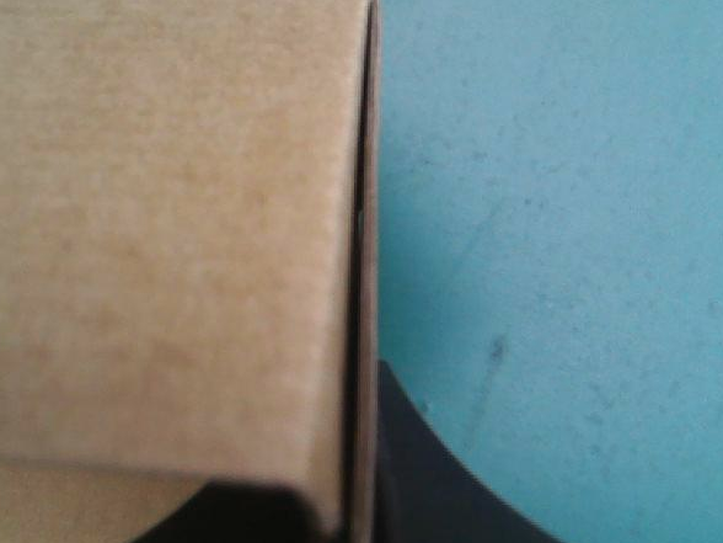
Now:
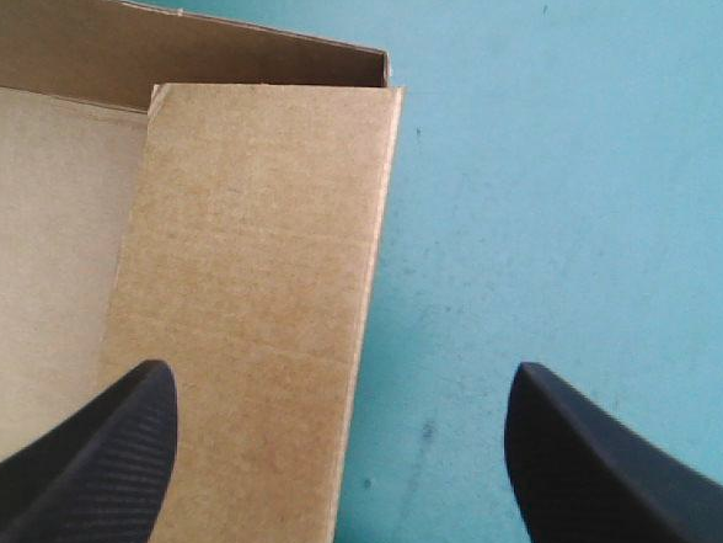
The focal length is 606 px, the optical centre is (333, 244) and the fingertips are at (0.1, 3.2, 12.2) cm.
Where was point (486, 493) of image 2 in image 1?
[568, 423]
